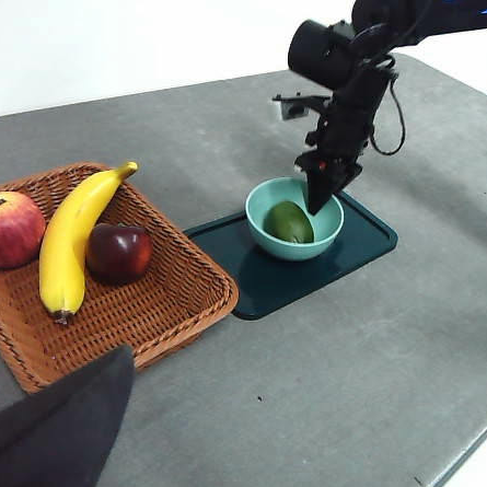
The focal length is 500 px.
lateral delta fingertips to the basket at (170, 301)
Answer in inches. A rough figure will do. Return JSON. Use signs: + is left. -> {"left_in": 6}
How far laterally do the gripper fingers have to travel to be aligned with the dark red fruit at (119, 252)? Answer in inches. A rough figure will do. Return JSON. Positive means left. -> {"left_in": 8}
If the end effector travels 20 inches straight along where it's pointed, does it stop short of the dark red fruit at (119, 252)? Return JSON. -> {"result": false}
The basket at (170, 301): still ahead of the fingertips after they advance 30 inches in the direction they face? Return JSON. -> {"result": false}
